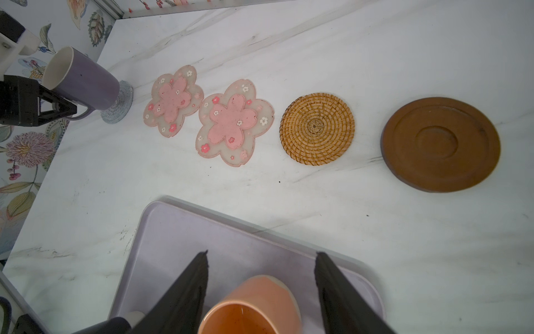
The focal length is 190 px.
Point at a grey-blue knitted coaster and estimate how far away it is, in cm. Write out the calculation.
Pixel: (120, 104)
Endpoints: (107, 123), (130, 85)
Span in the image = sqrt((130 - 107)^2 + (123 - 85)^2) = 44 px
Real span ≈ 10.3 cm
Depth = focal length * real span / span in the image = 190 * 10.3 / 44 = 44.5 cm
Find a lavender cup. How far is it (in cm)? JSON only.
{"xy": [84, 81], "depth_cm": 35.5}
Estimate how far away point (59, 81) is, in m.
0.36
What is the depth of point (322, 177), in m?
0.26
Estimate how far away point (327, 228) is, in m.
0.25
